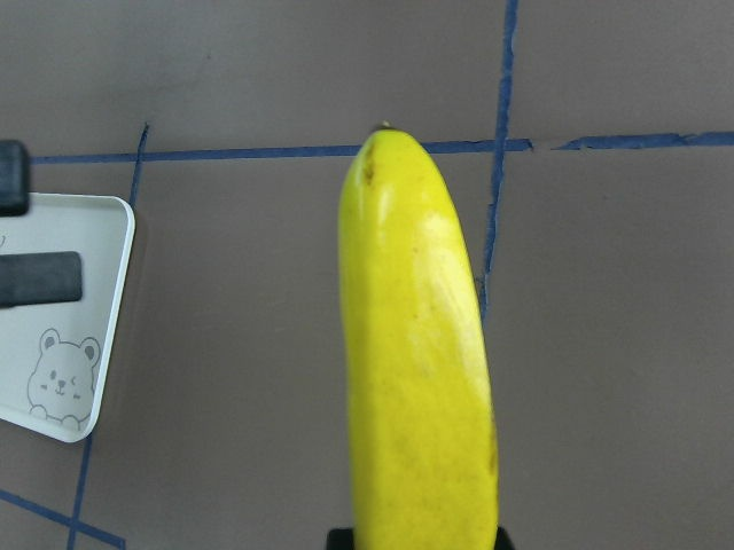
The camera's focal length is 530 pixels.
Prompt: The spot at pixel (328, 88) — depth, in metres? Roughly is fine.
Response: Approx. 0.50 metres.

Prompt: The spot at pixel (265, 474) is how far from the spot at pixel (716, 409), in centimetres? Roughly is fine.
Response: Approx. 35 centimetres.

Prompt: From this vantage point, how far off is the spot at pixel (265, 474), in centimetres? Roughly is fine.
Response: Approx. 47 centimetres.

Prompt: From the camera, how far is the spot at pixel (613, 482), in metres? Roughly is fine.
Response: Approx. 0.36 metres.

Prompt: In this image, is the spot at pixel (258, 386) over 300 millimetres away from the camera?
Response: Yes.

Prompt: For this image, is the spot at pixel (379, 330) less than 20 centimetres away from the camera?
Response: Yes.

